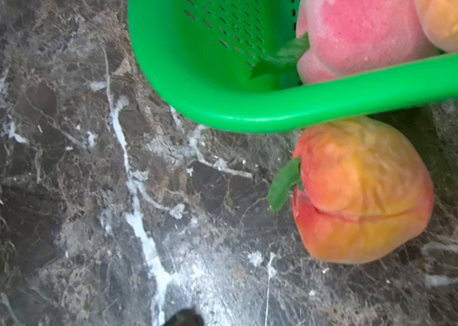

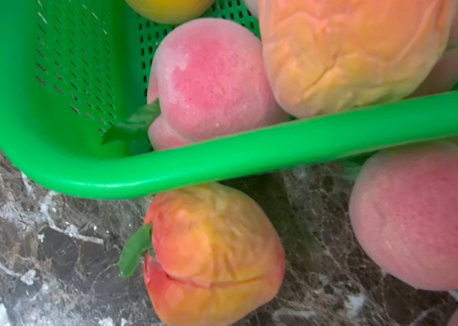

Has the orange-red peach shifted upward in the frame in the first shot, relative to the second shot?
Yes
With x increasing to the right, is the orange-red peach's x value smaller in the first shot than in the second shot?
No
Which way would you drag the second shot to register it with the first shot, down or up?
Up
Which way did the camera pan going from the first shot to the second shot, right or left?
Right
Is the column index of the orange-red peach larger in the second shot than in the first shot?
No
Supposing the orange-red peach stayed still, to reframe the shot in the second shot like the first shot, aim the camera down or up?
Down
